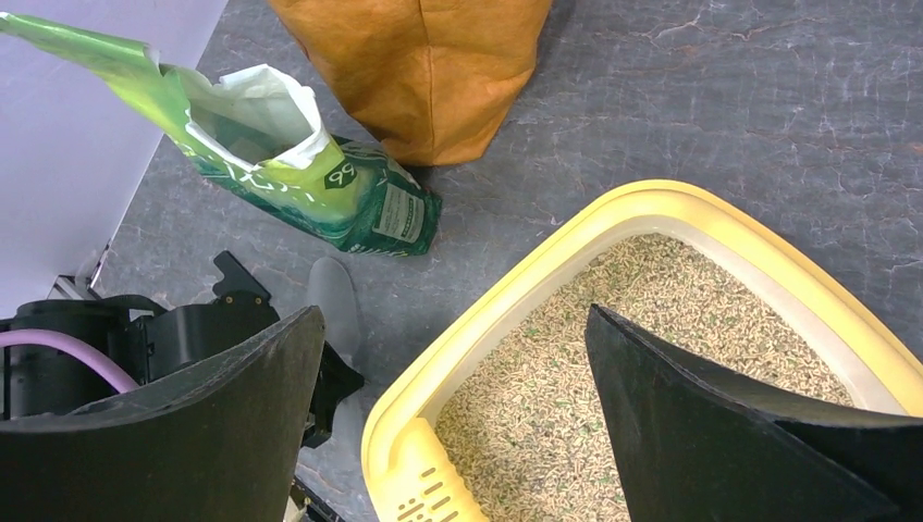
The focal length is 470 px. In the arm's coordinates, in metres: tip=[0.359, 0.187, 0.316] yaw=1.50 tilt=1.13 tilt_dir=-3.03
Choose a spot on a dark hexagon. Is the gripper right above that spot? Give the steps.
Dark hexagon: pixel (341, 174)
Spot straight below the gripper: (575, 346)
Gap right in the image ~ -0.127 m
Gap up in the image ~ 0.113 m
Image right, in the arm's axes = (cos(yaw), sin(yaw)) = (cos(1.50), sin(1.50)) = (0.071, 0.997)
Image up, in the arm's axes = (-sin(yaw), cos(yaw)) = (-0.997, 0.071)
Move = gap right * image right + gap up * image up = -0.127 * (0.071, 0.997) + 0.113 * (-0.997, 0.071) = (-0.122, -0.119) m
New position = tip + move = (0.359, 0.187) + (-0.122, -0.119) = (0.237, 0.068) m
Distance to move = sqrt((-0.122)**2 + (-0.119)**2) = 0.170 m
Lined up (within 0.02 m)? 0.170 >= 0.02, so no
